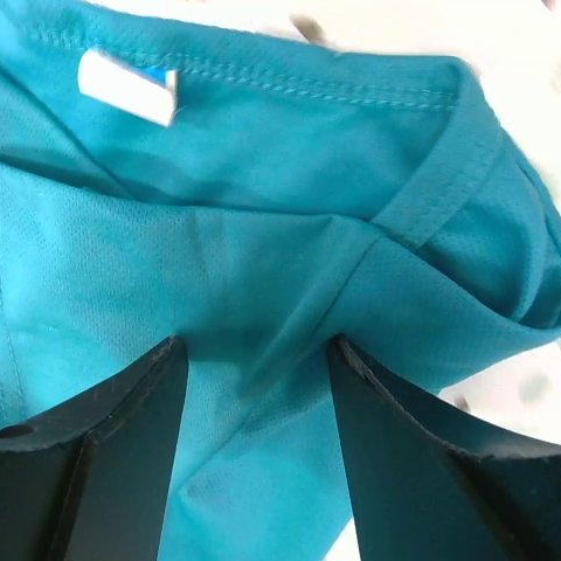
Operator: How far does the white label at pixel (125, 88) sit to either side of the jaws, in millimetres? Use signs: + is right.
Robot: -34
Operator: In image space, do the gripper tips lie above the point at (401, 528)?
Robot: yes
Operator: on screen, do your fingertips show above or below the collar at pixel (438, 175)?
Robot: below
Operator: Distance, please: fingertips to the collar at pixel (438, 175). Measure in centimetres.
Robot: 7.4
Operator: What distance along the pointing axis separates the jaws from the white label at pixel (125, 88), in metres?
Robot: 0.033
